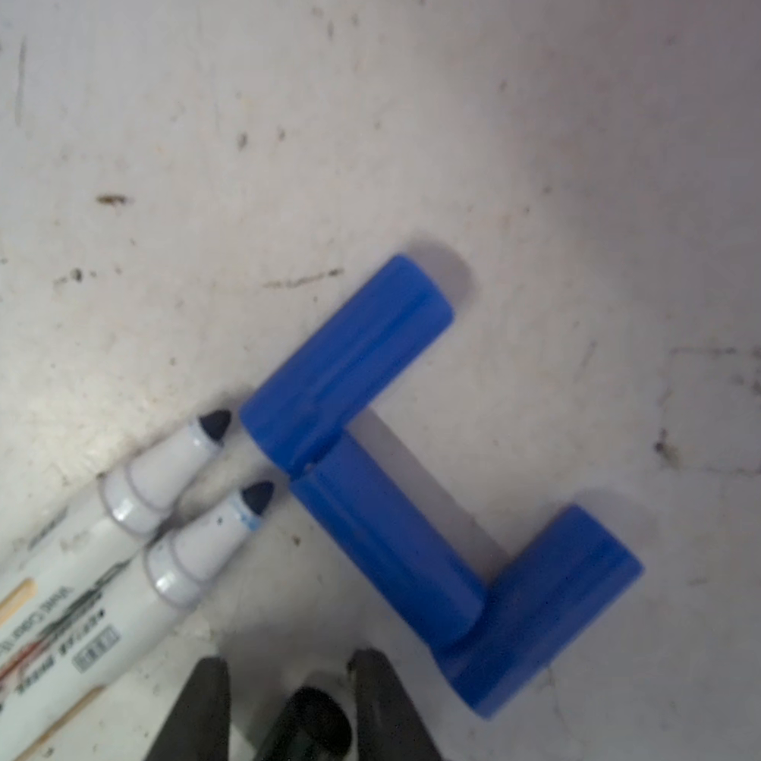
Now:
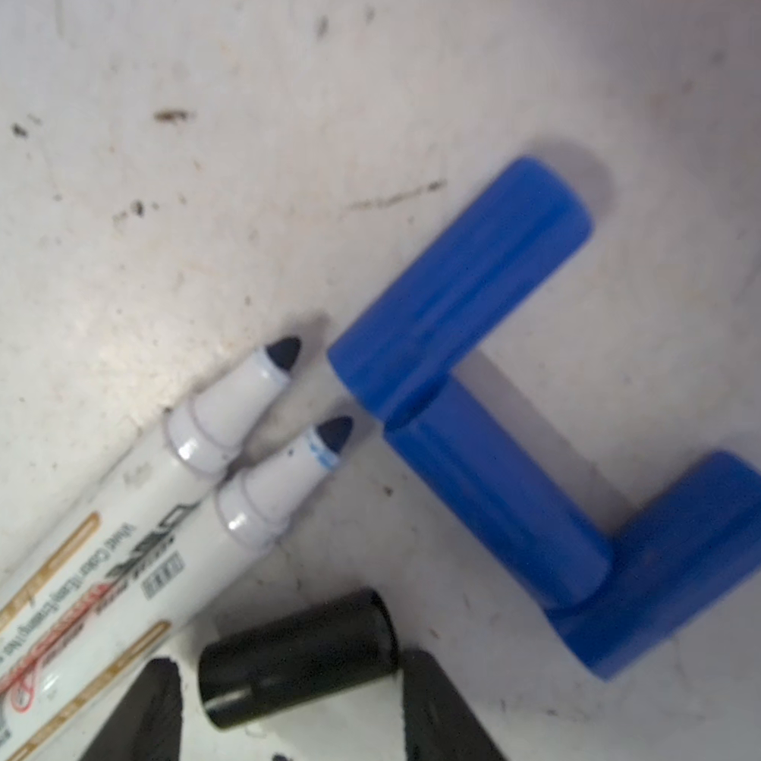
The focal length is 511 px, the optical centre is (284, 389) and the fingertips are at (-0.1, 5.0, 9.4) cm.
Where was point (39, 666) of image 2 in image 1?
out of view
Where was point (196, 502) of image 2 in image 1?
[126, 561]
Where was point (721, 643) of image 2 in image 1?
[590, 686]
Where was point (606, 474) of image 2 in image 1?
[484, 525]
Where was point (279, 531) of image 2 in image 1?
[203, 590]
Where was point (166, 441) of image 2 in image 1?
[104, 508]
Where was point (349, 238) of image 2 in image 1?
[263, 311]
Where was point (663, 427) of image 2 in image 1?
[527, 484]
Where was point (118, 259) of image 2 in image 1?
[56, 318]
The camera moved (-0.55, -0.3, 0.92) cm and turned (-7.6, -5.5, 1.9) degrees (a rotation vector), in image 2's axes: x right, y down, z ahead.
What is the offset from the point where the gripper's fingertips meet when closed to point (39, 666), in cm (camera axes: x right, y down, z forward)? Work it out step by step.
In image 1: out of view, so can't triangulate
Depth by eye ≈ 9.4 cm
Right of the camera ≈ -4.5 cm
Down from the camera ≈ 4.8 cm
Offset = (right, down, depth) - fingertips = (-4.5, 4.8, 9.4) - (-0.1, 5.0, 9.4) = (-4.4, -0.2, 0.0) cm
Would closing now pinch that exact spot? maybe
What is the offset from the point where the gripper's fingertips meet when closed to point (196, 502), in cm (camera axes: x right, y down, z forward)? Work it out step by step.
In image 1: (126, 561)
Lens distortion: small, but non-square pixels can throw off triangulation
Depth by eye ≈ 8.1 cm
Right of the camera = (x - centre x) · depth / focal length = (196 - 284) · 8.1 / 511 = -1.4 cm
Down from the camera = (y - centre y) · depth / focal length = (502 - 389) · 8.1 / 511 = 1.8 cm
Offset = (right, down, depth) - fingertips = (-1.4, 1.8, 8.1) - (-0.1, 5.0, 9.4) = (-1.3, -3.2, -1.3) cm
Would closing now pinch that exact spot? no
